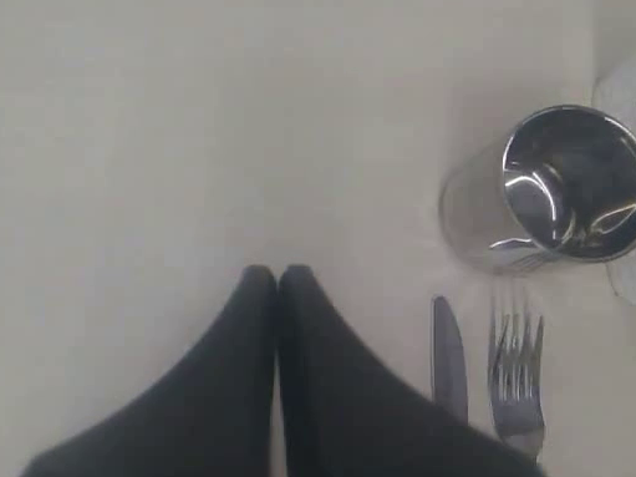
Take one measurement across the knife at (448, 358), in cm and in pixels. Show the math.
Real size ≈ 1.6 cm
Edges: (432, 360), (463, 358)
Apparent size = √((463 − 432)² + (360 − 358)²) = 31 px
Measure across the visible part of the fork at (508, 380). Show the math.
Real size ≈ 2.5 cm
Edges: (489, 380), (539, 380)
Apparent size = 539 − 489 = 50 px
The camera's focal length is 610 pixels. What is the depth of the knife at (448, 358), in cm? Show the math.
Depth = focal length × real size / apparent size = 610 × 1.6 / 31 = 31.5 cm
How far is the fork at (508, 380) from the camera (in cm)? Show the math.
Depth = focal length × real size / apparent size = 610 × 2.5 / 50 = 30.5 cm
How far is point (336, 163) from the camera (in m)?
0.336
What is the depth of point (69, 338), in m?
0.299
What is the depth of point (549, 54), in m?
0.368
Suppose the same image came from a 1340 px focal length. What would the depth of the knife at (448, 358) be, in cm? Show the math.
Depth = focal length × real size / apparent size = 1340 × 1.6 / 31 = 69.2 cm
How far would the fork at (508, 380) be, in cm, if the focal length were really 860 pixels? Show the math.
Depth = focal length × real size / apparent size = 860 × 2.5 / 50 = 43.0 cm
